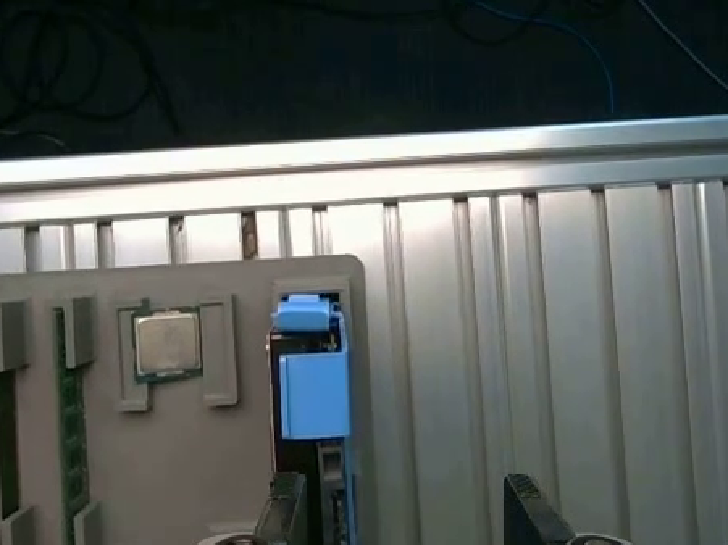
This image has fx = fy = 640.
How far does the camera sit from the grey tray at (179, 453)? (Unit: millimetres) 347
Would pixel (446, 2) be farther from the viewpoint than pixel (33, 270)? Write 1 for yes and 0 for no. 1
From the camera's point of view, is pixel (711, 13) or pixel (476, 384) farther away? pixel (711, 13)
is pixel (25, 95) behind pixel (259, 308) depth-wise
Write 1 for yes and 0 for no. 1
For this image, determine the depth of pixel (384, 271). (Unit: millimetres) 358
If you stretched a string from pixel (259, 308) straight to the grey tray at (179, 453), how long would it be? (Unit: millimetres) 89
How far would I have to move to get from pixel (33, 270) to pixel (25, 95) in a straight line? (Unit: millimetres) 989
